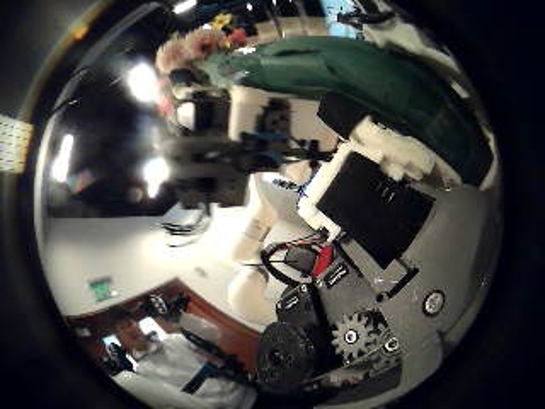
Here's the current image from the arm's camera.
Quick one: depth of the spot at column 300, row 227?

I'd estimate 2.72 m.

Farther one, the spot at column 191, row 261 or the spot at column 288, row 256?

The spot at column 288, row 256 is more distant.

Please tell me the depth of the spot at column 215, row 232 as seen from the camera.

It's 2.11 m away.

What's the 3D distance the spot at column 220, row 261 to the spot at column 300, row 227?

Approximately 1.75 m.

